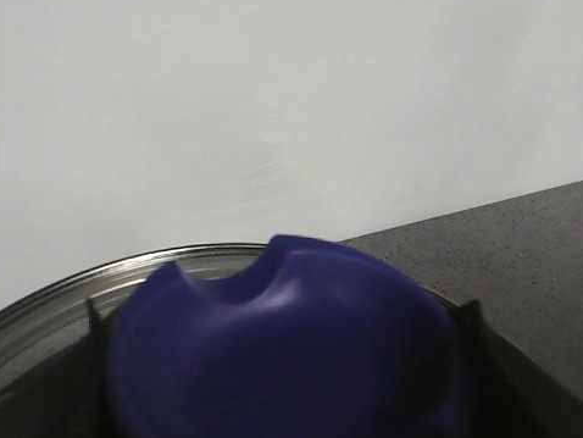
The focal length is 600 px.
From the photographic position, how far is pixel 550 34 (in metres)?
0.459

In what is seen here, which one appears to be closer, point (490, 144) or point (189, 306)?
point (189, 306)

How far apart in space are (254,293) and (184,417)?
2.4cm

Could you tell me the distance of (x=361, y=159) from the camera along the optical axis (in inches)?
17.30

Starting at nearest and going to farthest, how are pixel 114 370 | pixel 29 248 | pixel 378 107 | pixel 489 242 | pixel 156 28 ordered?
pixel 114 370, pixel 156 28, pixel 29 248, pixel 378 107, pixel 489 242

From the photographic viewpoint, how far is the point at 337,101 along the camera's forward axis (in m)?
0.407

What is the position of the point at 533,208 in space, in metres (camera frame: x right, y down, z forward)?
(0.213, -0.010, 0.530)

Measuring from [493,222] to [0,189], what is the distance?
373mm

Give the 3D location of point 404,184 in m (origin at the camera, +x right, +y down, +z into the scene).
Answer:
(0.089, -0.027, 0.472)

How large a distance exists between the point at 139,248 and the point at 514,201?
0.330 meters

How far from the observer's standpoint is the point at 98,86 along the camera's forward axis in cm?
33.6

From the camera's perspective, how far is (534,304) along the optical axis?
16.93 inches

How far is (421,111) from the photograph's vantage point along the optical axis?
0.441 m

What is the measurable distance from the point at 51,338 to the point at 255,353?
0.314 ft

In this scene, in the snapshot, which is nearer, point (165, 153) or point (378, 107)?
point (165, 153)

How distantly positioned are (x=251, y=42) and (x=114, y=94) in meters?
0.088

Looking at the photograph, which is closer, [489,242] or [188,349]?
[188,349]

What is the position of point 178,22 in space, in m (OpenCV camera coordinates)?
(-0.065, -0.112, 0.339)

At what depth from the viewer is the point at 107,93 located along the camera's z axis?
0.341 metres

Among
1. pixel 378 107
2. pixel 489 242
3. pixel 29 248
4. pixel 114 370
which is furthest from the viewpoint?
pixel 489 242

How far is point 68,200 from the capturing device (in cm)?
36.6

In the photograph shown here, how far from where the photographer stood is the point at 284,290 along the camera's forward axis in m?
0.109

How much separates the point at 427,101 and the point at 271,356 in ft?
1.206
